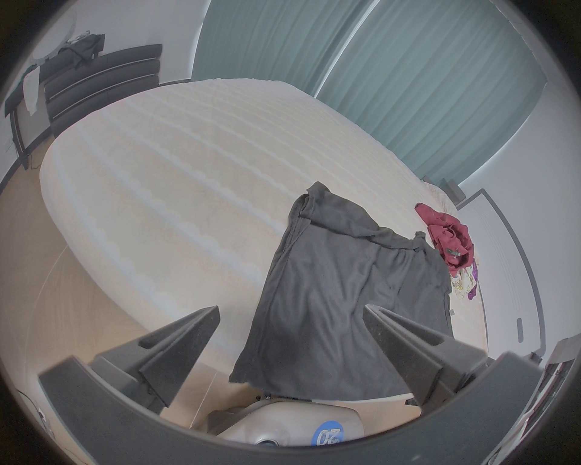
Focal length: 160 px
The photo places point (x=297, y=368) at a depth of 5.1 in.
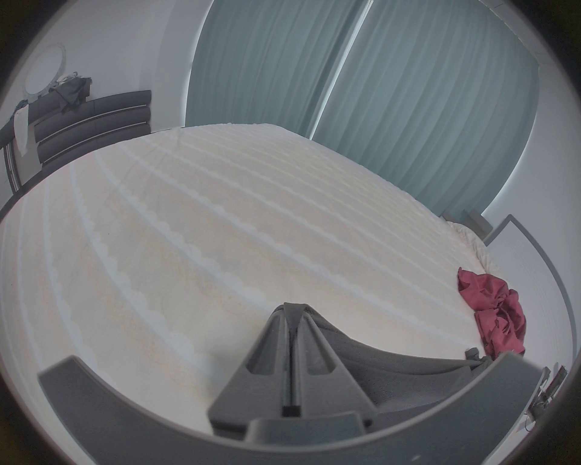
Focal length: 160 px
The photo places point (x=371, y=156) at a depth of 43.6 in.
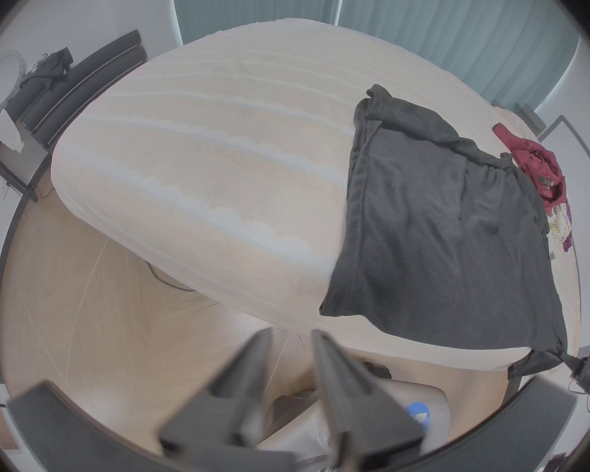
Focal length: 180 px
The photo places point (x=319, y=151) at a depth of 6.3 in.
